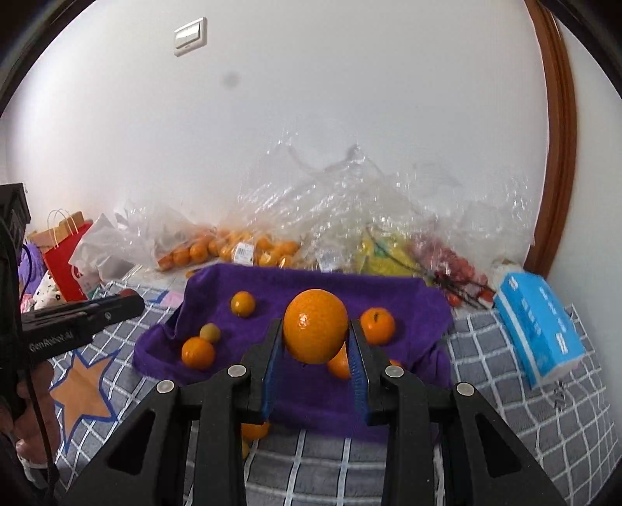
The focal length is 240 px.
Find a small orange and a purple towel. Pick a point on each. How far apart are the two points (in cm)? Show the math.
Small orange: at (376, 320), depth ≈ 25.4 cm
Purple towel: at (316, 401), depth ≈ 20.9 cm
Gap across the image ≈ 9.9 cm
Depth gap = 25.4 - 20.9 = 4.5 cm
Distance = √(gap across the image² + depth gap²) = √(9.9² + 4.5²) = 10.9 cm
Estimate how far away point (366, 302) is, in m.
0.324
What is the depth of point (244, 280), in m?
0.362
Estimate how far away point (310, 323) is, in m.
0.103
